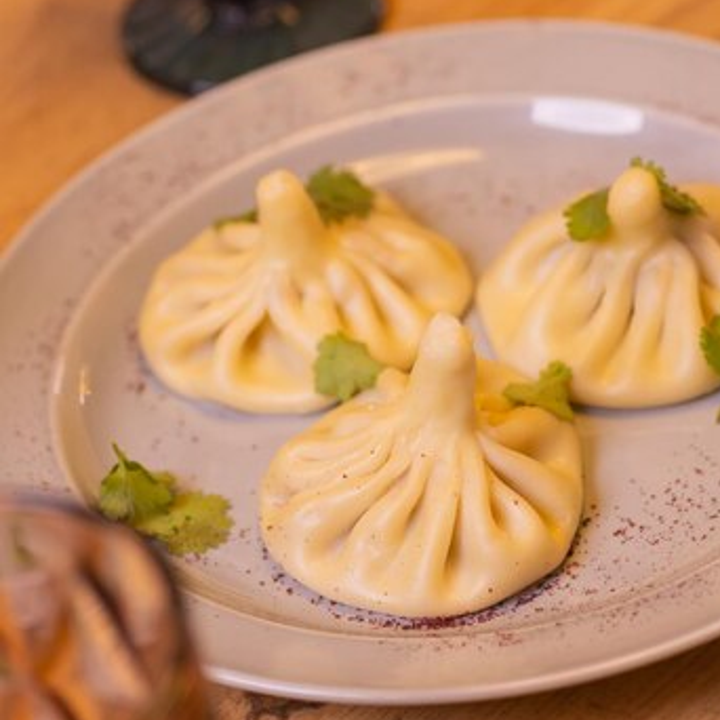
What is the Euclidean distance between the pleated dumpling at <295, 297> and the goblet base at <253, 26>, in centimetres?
14 centimetres

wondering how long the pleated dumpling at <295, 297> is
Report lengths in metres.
I make the pleated dumpling at <295, 297> about 0.08 metres.

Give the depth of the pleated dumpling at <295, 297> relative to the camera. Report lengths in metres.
About 0.76 metres from the camera.

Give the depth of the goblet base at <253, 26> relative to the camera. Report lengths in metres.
0.87 metres from the camera.

